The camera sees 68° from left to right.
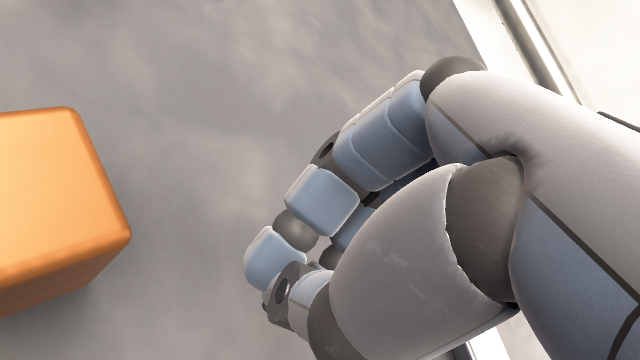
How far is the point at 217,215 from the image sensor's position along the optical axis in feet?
0.590

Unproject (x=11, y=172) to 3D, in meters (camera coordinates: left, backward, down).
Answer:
(0.067, -0.104, -0.002)

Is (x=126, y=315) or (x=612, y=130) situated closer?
(x=612, y=130)

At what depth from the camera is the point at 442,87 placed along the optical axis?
0.341 feet

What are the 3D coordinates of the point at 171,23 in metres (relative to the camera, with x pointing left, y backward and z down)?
(0.065, -0.208, -0.068)

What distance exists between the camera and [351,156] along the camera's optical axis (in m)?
0.131

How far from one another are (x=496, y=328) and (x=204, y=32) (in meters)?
0.202

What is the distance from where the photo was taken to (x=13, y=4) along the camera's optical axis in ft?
0.544

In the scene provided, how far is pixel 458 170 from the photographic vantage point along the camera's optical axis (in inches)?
3.21

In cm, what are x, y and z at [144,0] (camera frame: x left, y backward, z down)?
(7.5, -20.4, -7.7)

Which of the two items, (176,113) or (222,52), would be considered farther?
(222,52)

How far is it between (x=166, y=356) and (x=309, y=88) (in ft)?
0.495

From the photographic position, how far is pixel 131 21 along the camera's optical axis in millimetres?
195

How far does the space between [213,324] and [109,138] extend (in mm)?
74

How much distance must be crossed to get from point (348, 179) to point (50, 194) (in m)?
0.076

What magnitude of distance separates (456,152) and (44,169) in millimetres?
90

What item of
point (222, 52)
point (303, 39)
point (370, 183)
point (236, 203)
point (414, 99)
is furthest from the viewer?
point (303, 39)

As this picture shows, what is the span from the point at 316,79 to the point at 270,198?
0.282 feet

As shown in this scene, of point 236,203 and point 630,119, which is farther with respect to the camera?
point 630,119

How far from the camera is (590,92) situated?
4.411 meters

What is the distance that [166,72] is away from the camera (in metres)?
0.195

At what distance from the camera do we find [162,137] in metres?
0.180

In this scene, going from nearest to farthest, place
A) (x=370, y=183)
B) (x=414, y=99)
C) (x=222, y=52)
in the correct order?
(x=414, y=99), (x=370, y=183), (x=222, y=52)
